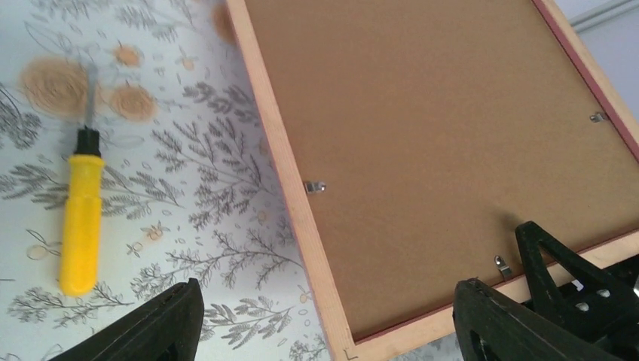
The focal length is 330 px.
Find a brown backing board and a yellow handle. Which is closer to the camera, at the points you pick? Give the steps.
Brown backing board: pixel (438, 104), depth ≈ 27.9 cm
Yellow handle: pixel (83, 212), depth ≈ 18.9 cm
Compare the depths: 18.9 < 27.9
Closer: yellow handle
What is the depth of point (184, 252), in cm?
24.2
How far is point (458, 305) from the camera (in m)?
0.091
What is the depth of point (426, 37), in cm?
30.3
